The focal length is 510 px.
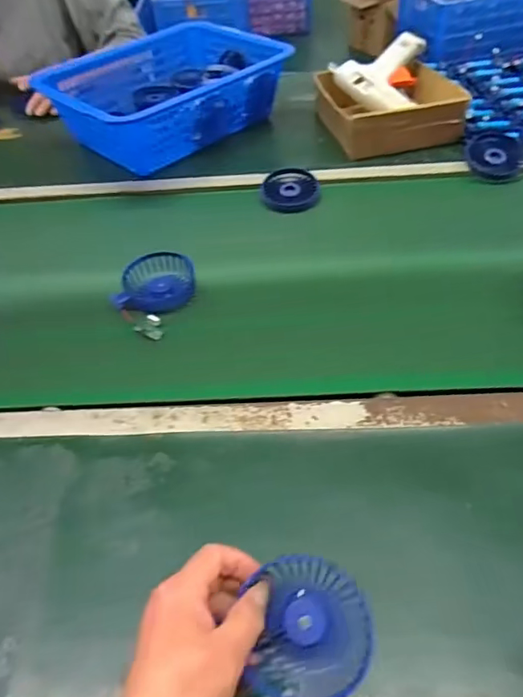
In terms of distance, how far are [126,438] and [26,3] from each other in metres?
1.033

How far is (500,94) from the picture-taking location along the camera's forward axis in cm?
89.8

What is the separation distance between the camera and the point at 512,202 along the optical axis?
0.763m

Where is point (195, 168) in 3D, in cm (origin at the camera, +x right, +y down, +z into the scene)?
(-11.5, -31.4, 88.6)

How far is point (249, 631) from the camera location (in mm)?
313

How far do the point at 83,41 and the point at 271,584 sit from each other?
3.932 feet

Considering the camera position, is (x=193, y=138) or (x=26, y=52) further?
(x=26, y=52)

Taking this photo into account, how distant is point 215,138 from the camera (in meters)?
0.881

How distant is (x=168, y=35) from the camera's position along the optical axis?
38.43 inches

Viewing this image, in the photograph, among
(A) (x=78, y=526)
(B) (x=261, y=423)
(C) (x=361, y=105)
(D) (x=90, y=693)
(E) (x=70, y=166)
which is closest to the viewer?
(D) (x=90, y=693)

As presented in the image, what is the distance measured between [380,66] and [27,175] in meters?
0.704

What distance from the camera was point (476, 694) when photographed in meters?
0.361

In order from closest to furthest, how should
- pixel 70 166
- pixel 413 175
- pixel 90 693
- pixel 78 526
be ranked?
pixel 90 693, pixel 78 526, pixel 413 175, pixel 70 166

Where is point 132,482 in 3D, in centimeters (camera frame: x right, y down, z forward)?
(-12.1, 12.6, 47.7)

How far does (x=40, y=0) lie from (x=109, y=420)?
101.4 cm

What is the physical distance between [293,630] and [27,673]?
0.683 feet

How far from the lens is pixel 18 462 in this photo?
1.617ft

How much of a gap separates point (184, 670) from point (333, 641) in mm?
106

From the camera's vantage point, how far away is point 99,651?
1.291 ft

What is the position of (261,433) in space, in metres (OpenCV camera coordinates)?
(0.000, 0.082, 0.492)

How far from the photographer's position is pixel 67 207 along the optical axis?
97.3 centimetres

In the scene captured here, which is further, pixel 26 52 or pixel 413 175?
pixel 26 52

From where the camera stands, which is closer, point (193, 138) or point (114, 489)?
point (114, 489)
